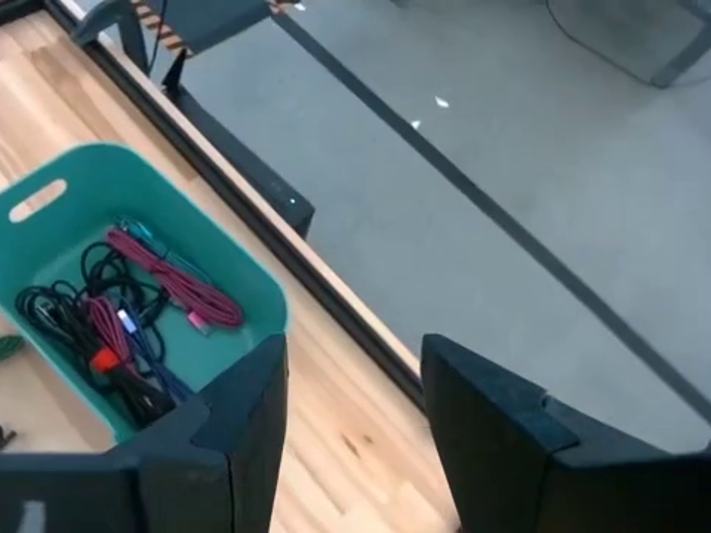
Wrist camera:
How far back from the lens is the bin at <54, 239>?
A) 0.2 ft
B) 0.8 ft
C) 1.6 ft
D) 0.4 ft
Answer: C
The surface at <491, 310> is how far from the camera?
A) 1.9 ft
B) 3.1 ft
C) 5.2 ft
Answer: C
Tell me how far into the scene the surface at <591, 196> sits, measured from the camera.
A) 6.3 ft
B) 10.7 ft
Answer: A
Please compare the surface at <110, 277> and the surface at <587, 227> and say which is nearer to the camera.
A) the surface at <587, 227>
B) the surface at <110, 277>
Answer: B
Compute the norm of the vector from the surface at <261, 212> to the bin at <54, 239>.
A) 0.4 ft
B) 0.8 ft
C) 2.2 ft
D) 1.3 ft
Answer: B
